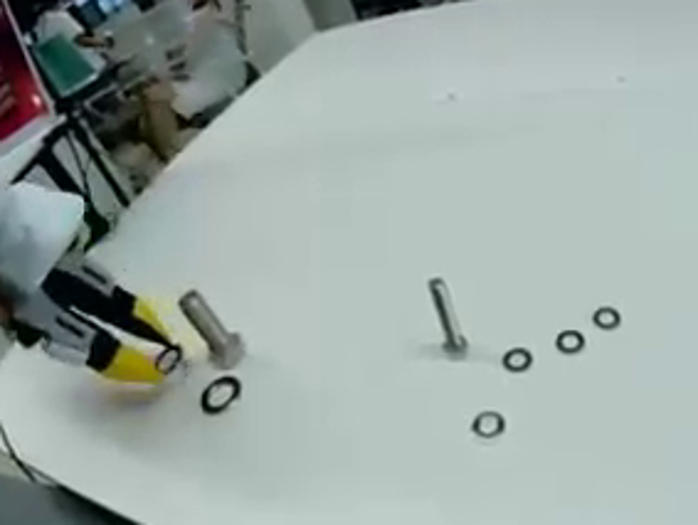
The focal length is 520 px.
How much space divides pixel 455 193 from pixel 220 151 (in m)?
0.462

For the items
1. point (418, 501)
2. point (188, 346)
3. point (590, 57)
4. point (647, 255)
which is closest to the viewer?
point (418, 501)

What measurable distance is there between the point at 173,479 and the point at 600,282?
338 mm

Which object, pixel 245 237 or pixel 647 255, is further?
pixel 245 237

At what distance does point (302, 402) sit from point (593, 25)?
811 millimetres

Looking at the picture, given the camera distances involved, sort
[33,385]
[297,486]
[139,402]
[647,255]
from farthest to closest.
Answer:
1. [33,385]
2. [139,402]
3. [647,255]
4. [297,486]

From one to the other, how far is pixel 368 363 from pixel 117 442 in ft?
0.716

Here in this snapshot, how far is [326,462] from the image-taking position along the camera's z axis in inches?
12.00

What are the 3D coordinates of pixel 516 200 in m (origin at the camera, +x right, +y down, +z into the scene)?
(0.150, -0.058, 0.450)

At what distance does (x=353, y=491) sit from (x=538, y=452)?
0.110 meters

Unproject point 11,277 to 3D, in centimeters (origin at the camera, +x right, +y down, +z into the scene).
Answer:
(-22.4, 0.3, 29.7)

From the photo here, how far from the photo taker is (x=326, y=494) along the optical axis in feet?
0.941

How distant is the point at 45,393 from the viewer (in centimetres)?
47.6

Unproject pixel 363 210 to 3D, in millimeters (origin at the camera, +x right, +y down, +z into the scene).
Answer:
(15, -52, 519)

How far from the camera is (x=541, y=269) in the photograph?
0.375 m

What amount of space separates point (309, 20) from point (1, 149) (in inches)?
146.45

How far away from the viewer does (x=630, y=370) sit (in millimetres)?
282

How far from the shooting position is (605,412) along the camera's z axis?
26.7cm

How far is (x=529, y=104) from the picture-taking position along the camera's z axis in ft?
1.939

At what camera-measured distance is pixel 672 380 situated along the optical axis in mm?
266

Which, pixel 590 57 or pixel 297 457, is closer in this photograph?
pixel 297 457

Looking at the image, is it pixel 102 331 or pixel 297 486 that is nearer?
pixel 297 486

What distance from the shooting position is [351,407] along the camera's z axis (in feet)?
1.096
